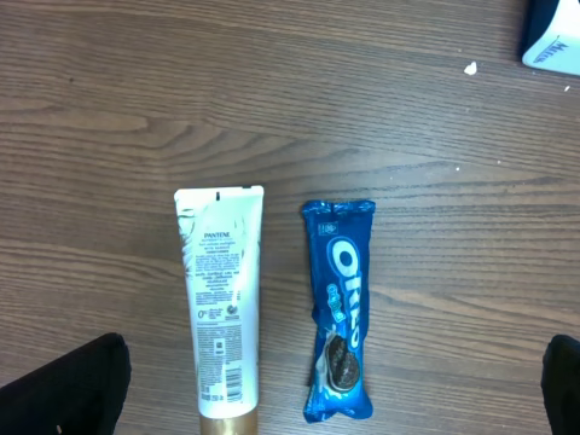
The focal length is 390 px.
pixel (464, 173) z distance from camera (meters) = 0.34
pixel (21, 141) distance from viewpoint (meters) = 0.37
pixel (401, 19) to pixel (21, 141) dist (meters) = 0.35
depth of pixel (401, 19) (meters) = 0.34
